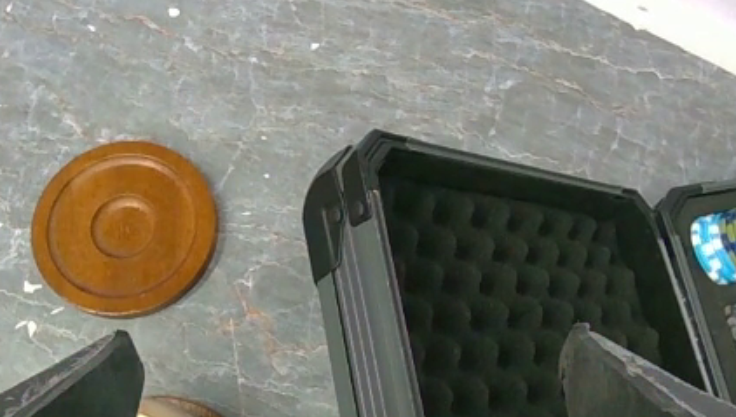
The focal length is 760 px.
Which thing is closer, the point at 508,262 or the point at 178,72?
the point at 508,262

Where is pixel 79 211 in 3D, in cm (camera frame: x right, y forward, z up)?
(-17.3, 44.9, -0.2)

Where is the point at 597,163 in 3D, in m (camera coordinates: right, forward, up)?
(0.144, 0.477, 0.028)

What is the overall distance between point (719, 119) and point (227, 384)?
35.0 centimetres

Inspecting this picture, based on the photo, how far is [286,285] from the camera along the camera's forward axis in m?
0.444

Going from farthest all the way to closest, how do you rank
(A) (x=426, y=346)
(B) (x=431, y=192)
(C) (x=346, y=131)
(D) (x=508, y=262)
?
(C) (x=346, y=131) > (D) (x=508, y=262) > (B) (x=431, y=192) > (A) (x=426, y=346)

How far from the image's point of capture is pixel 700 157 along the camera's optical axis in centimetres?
48.0

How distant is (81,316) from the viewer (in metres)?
0.435

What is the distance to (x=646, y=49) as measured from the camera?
1.670 feet

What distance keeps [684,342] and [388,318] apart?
203 millimetres

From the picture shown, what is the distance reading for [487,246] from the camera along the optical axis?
33.4 cm

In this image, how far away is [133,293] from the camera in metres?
0.431

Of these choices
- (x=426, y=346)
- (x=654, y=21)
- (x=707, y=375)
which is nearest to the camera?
(x=426, y=346)

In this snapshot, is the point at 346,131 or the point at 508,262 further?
the point at 346,131

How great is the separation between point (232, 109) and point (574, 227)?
22.9 centimetres

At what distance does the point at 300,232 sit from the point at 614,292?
0.601 feet

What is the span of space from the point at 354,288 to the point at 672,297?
0.204m

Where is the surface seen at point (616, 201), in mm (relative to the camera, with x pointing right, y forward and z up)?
(128, 392, 3)

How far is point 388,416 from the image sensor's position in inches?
9.64

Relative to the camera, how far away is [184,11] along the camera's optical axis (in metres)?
0.512

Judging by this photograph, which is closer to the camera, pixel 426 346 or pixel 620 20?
pixel 426 346

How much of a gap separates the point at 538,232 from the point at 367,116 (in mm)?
165

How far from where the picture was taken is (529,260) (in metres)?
0.353
